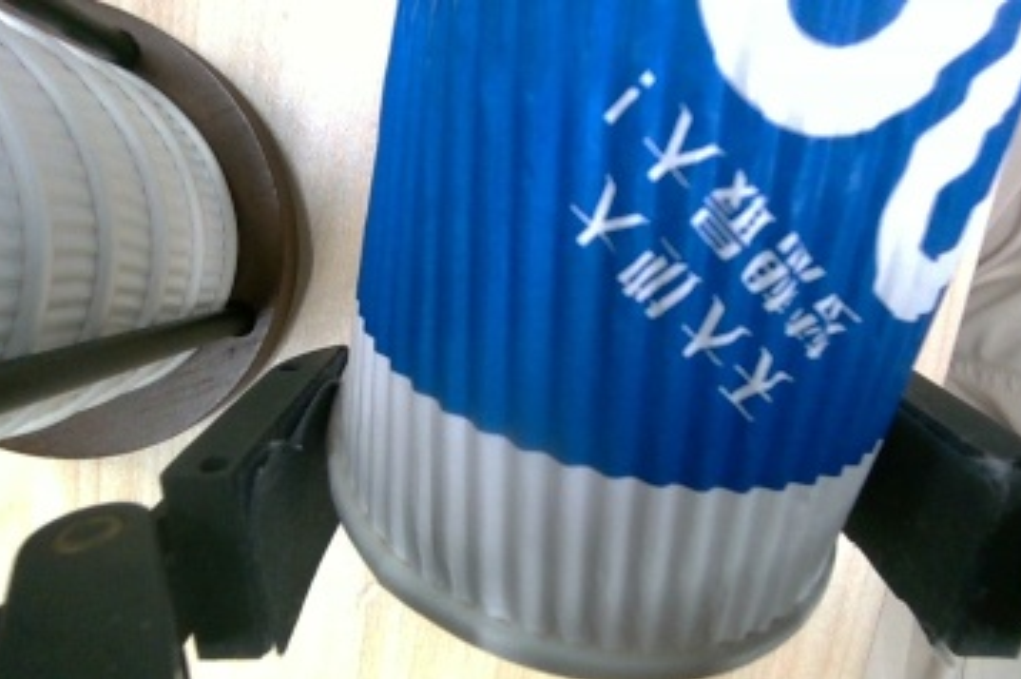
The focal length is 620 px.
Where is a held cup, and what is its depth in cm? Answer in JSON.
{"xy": [631, 329], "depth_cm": 4.3}
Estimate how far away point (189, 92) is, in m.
0.138
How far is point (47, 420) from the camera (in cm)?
11.3
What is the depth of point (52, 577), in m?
0.048
